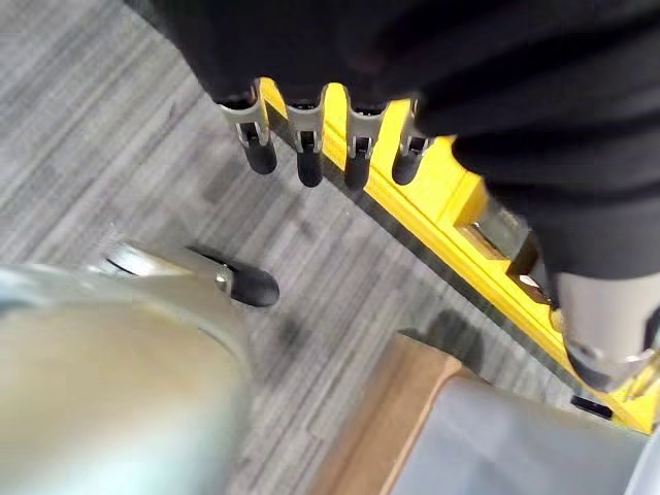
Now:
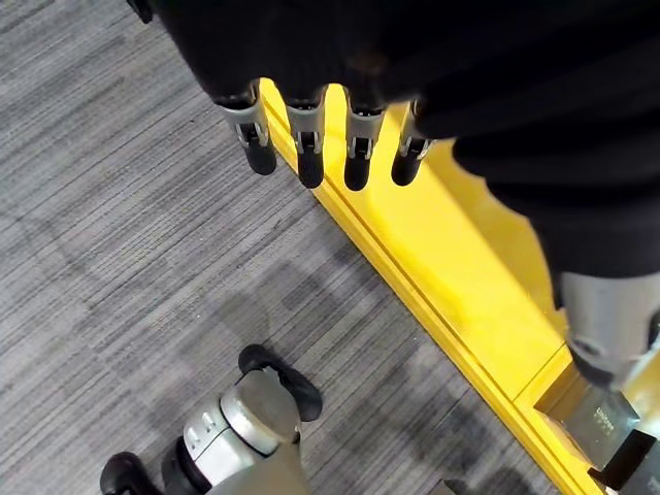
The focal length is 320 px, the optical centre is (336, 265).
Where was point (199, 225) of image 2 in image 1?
[80, 123]
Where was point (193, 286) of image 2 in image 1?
[96, 192]
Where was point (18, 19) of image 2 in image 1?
out of view
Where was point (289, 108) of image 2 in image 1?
on the gripper
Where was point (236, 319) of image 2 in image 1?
[156, 218]
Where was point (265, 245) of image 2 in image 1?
[164, 136]
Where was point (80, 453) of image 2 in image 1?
hidden
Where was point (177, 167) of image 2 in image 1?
[33, 60]
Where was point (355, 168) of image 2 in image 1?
on the gripper
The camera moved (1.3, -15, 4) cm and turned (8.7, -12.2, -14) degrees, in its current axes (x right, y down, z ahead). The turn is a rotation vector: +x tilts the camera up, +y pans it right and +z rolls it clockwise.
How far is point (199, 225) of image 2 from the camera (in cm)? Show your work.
In image 1: (80, 123)
Lens distortion: small
Without the rotation = (80, 123) rotated by (-8.7, 12.2, 14) degrees = (215, 151)
Disparity in y = 151 - 225 = -74 px
Pixels from centre = 151 - 265 = -114 px
Depth = (focal length × move down - pixels from centre × move ahead) / disparity = (320 × (-15) - (-114) × 4) / (-74) = (-4800 - (-456)) / (-74) = -4344 / (-74) = 58.7 cm
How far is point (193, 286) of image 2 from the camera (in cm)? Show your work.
In image 1: (96, 192)
Lens distortion: small
Without the rotation = (96, 192) rotated by (-8.7, 12.2, 14) degrees = (209, 207)
Disparity in y = 207 - 286 = -79 px
Pixels from centre = 207 - 265 = -58 px
Depth = (focal length × move down - pixels from centre × move ahead) / disparity = (320 × (-15) - (-58) × 4) / (-79) = (-4800 - (-232)) / (-79) = -4568 / (-79) = 57.8 cm
